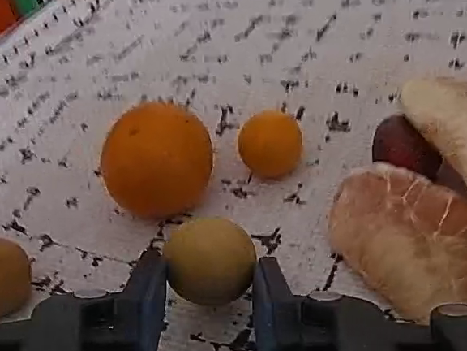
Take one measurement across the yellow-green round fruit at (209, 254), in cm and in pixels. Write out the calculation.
Physical size ≈ 2.1 cm
Endpoints: (209, 217), (209, 306)
Size in the image = 306 - 217 = 89 px
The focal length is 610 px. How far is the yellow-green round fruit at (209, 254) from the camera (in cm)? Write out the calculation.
Distance from the camera = focal length * physical size / size in the image = 610 * 2.1 / 89 = 14.4 cm
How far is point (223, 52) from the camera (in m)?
0.30
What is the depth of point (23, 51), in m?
0.39
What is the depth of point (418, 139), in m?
0.19
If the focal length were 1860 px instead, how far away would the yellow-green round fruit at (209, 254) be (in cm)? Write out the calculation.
Distance from the camera = focal length * physical size / size in the image = 1860 * 2.1 / 89 = 43.9 cm
